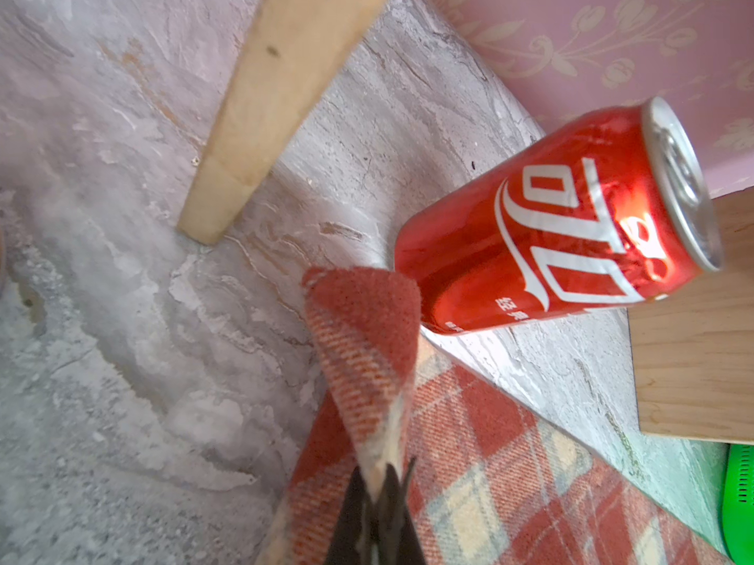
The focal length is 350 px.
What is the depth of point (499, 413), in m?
0.206
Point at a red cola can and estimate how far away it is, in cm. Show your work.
Pixel: (582, 226)
Edge pixels: (516, 155), (595, 308)
Apparent span = √((595 - 516)² + (308 - 155)²) = 172 px
Physical span ≈ 5.8 cm
Depth = focal length · physical span / apparent span = 350 · 5.8 / 172 = 11.8 cm
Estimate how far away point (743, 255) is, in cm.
29.7
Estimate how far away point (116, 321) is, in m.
0.114
